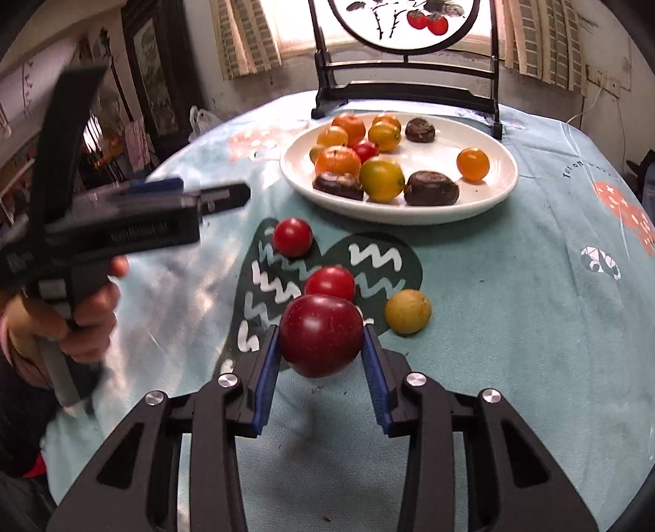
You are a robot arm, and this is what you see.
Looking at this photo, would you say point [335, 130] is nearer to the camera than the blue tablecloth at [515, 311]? No.
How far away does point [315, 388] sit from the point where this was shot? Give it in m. I'd say 0.131 m.
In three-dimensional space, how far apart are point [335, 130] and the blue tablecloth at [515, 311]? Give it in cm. My estimate is 25.9 cm.
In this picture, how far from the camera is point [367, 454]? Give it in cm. It's roughly 10.2 cm from the lens.
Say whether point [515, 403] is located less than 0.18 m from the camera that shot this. Yes.
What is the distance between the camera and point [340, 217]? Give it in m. 0.221 m.
